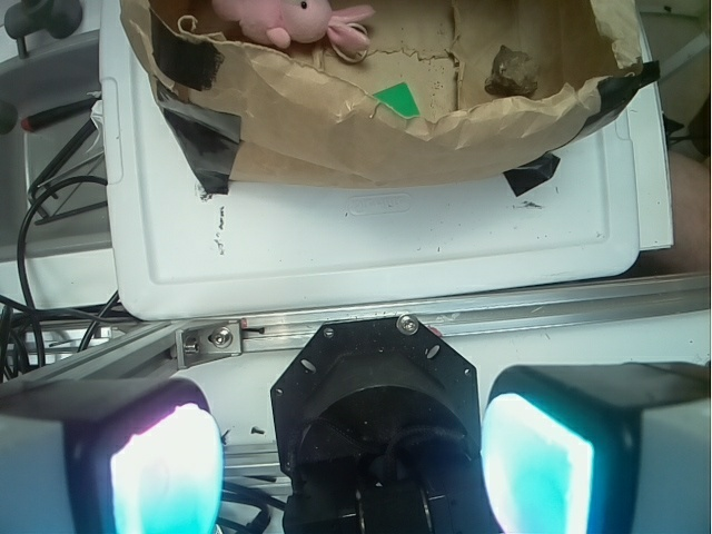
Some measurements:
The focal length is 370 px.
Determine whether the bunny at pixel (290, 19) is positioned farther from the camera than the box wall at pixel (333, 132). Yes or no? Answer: yes
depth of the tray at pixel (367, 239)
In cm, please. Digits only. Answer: 28.7
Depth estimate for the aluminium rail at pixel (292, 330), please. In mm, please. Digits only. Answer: 301
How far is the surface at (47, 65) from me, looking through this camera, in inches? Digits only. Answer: 12.4
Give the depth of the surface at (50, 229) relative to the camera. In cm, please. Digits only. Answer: 34.0
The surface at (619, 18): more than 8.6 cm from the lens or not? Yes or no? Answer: yes
